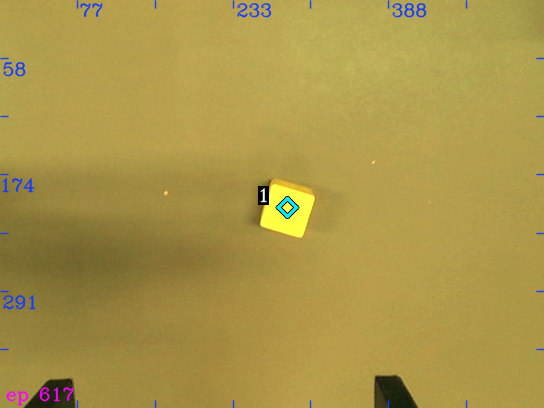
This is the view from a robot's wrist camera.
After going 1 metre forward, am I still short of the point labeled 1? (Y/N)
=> N
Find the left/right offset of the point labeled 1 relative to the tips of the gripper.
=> Right 0.05 metres
